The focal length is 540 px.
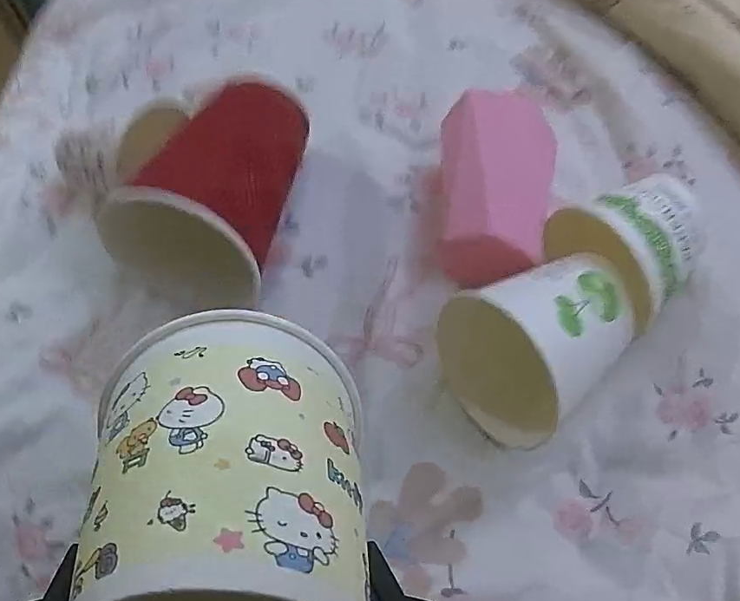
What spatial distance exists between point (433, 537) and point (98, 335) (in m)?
0.208

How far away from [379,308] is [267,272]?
6.5cm

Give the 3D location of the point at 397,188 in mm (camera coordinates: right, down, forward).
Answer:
(19, -66, 314)

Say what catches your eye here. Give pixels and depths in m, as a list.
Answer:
- red cup [211,199]: 0.222 m
- yellow cartoon-print paper cup [224,485]: 0.077 m
- pink box [497,190]: 0.249 m

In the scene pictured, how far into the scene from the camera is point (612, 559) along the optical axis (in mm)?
211

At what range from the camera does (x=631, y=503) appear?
224mm

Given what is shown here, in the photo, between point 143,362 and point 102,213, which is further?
point 102,213

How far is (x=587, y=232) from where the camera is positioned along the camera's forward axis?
237 mm

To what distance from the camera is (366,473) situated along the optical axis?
23.3cm

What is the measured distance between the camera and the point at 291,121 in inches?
11.25

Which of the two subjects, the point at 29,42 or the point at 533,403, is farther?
the point at 29,42

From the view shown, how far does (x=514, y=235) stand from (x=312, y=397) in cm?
16.7

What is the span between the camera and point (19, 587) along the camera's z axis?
0.634 ft

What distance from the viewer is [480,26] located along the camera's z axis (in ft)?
1.304

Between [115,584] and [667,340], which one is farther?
[667,340]

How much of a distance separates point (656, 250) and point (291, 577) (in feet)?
0.734

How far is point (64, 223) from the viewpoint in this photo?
1.018ft

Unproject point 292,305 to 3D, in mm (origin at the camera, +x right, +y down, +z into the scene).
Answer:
(-40, 3, 279)
